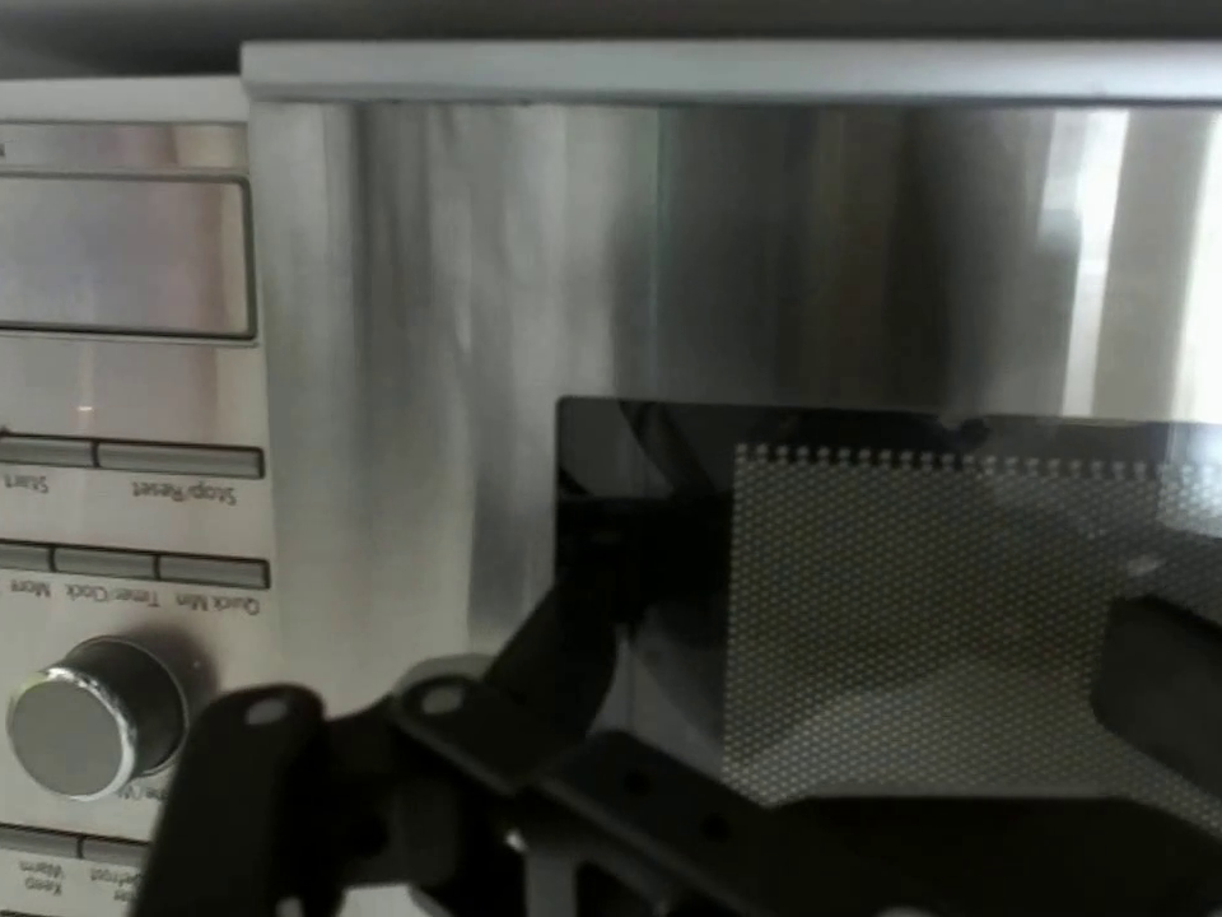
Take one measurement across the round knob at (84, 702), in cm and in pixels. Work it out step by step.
Physical span ≈ 2.6 cm
Edge pixels: (58, 663), (134, 776)
Span in the image = √((134 − 58)² + (776 − 663)²) = 136 px
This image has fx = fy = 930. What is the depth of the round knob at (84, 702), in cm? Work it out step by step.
Depth = focal length × physical span / span in the image = 930 × 2.6 / 136 = 17.8 cm
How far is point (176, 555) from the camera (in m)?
0.187
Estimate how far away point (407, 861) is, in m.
0.112
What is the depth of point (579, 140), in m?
0.154
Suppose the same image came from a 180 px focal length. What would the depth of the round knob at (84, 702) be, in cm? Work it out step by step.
Depth = focal length × physical span / span in the image = 180 × 2.6 / 136 = 3.4 cm
